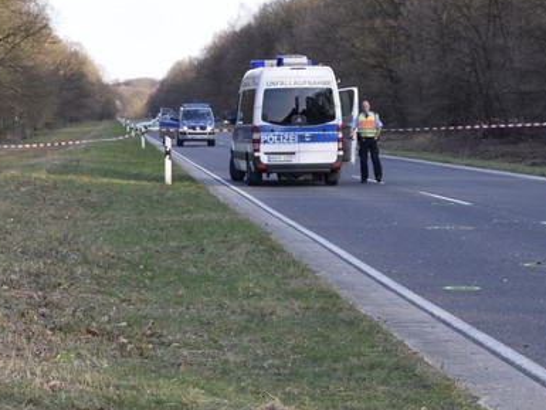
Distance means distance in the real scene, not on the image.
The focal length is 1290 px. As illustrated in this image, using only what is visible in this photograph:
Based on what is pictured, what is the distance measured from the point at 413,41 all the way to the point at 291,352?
191ft

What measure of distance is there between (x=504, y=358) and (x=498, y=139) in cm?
4656

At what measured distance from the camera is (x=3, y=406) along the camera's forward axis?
7.54 meters

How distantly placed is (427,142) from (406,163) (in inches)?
687

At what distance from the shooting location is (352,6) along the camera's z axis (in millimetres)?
79584

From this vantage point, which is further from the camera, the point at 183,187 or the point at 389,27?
the point at 389,27

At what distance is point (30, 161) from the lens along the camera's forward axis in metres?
46.2

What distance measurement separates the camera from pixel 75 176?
32.5 m

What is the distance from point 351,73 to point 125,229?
198 feet

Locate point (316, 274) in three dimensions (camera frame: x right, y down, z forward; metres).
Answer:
(0.47, 0.75, 13.95)

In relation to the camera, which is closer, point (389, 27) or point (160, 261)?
point (160, 261)

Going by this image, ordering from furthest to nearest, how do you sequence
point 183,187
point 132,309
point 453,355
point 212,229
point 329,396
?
point 183,187 → point 212,229 → point 132,309 → point 453,355 → point 329,396

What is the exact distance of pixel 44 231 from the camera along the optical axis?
61.4 ft

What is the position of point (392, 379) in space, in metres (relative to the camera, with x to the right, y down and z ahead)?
(0.78, 1.15, 8.48)

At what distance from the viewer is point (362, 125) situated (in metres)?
30.0

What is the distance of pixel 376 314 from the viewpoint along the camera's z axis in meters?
11.5

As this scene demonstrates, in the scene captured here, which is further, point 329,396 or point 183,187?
point 183,187

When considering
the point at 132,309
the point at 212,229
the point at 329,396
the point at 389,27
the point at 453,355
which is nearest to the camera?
the point at 329,396

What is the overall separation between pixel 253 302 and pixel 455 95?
52.3 metres

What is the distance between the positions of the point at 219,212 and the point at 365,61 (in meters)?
55.1

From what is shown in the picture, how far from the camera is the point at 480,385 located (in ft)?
27.8

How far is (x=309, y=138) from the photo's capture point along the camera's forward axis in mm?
29384

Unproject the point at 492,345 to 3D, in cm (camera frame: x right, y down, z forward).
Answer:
(167, 107, 989)
